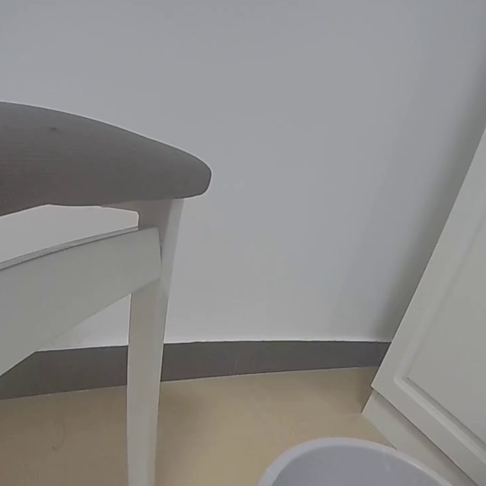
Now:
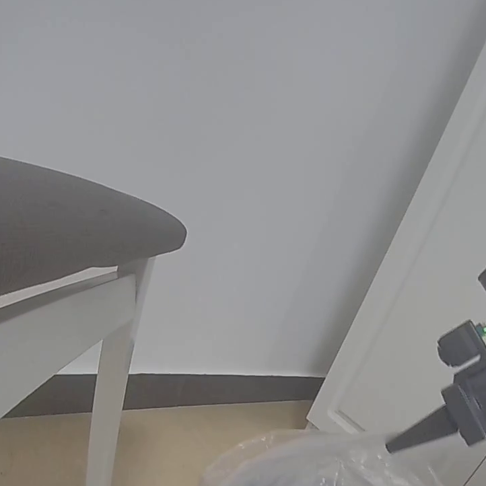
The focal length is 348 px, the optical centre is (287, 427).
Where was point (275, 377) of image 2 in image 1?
[338, 343]
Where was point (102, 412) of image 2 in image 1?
[138, 382]
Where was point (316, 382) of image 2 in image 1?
[382, 347]
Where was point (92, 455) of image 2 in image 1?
[132, 428]
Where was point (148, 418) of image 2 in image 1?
[204, 388]
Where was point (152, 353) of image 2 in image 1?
[206, 320]
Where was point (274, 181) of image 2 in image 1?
[326, 130]
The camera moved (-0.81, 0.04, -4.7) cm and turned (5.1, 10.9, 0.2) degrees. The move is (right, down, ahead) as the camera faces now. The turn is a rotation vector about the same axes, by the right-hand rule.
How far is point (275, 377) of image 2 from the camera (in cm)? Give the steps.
In image 1: (338, 343)
Lens distortion: small
Without the rotation = (338, 343) rotated by (-5.1, -10.9, -0.2) degrees = (271, 376)
Parallax in x = 271 − 275 = -4 px, too small to triangulate
Estimated depth ≈ 103.4 cm
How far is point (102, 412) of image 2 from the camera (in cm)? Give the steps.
In image 1: (138, 382)
Lens distortion: too large to triangulate
Estimated depth ≈ 32.8 cm
